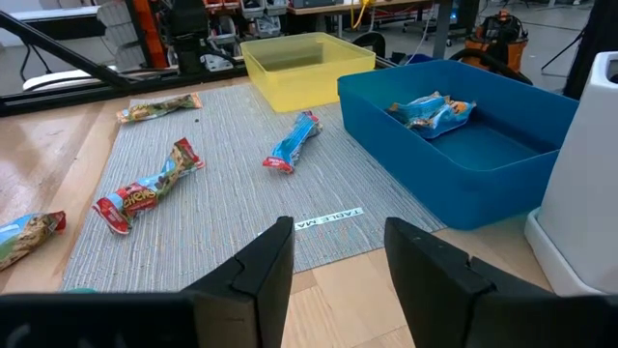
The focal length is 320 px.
Along the gripper's axis, how far is the blue tray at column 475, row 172 ahead of the jaws? (Unit: centimeters)
Answer: 11.8 cm
What lateral offset separates the blue tray from the gripper's fingertips? (Unit: centimeters)
Answer: 10.9 cm to the right
